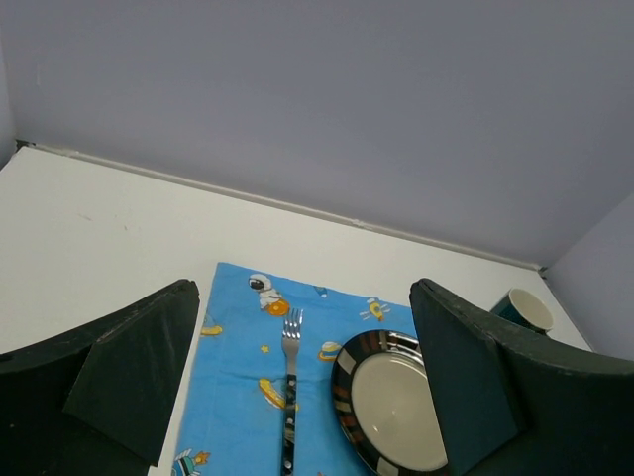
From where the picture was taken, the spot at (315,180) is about 74.5 cm away.
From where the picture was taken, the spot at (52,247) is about 49.3 cm away.
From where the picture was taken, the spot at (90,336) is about 8.9 cm away.
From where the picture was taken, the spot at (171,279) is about 52.9 cm away.
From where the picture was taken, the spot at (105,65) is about 56.6 cm away.
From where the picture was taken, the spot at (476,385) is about 9.1 cm away.
